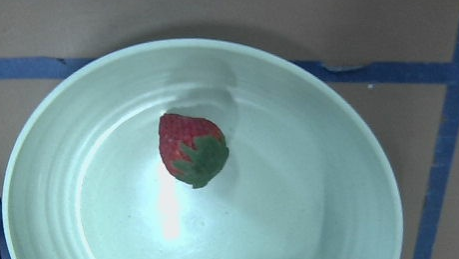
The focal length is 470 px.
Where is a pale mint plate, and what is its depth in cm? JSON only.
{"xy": [110, 236], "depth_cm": 25.4}
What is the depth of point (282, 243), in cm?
25.0
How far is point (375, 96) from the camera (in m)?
0.220
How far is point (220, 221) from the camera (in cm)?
24.7
